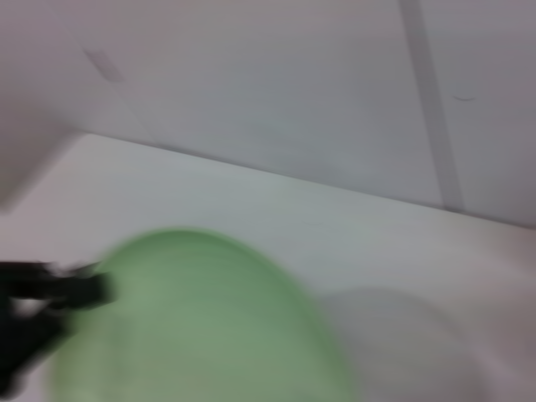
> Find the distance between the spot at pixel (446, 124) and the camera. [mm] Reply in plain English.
Roughly 377 millimeters from the viewpoint.
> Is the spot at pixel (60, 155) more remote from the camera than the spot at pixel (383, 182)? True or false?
true
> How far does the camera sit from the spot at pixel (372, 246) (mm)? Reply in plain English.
Around 473 millimeters.
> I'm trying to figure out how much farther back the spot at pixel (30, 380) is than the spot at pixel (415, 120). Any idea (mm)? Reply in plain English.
I'd say 144 millimeters.
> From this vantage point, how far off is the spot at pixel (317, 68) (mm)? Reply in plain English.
That's 402 millimeters.
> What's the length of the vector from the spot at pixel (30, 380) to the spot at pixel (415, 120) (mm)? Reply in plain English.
Estimated: 464 millimeters.
